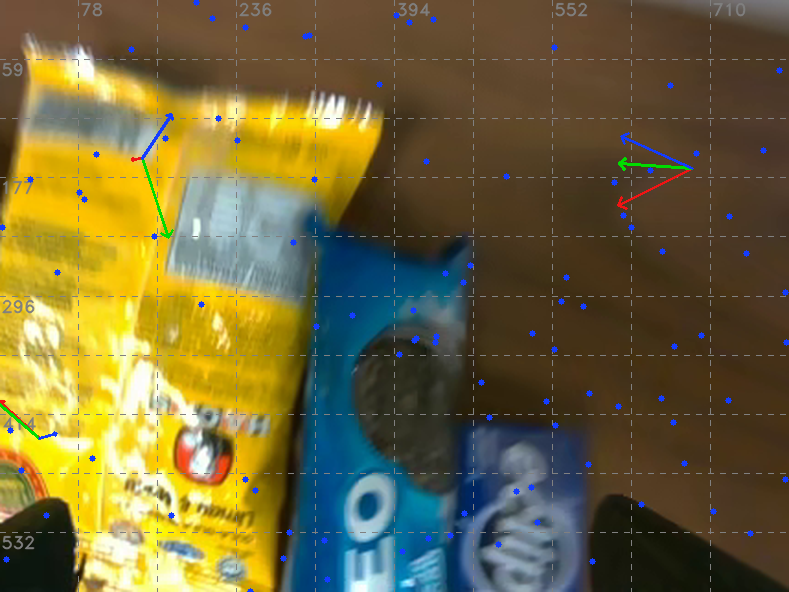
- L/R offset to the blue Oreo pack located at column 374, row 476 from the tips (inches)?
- Right 0.5 inches.
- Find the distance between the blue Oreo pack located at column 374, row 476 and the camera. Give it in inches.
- About 6.2 inches.
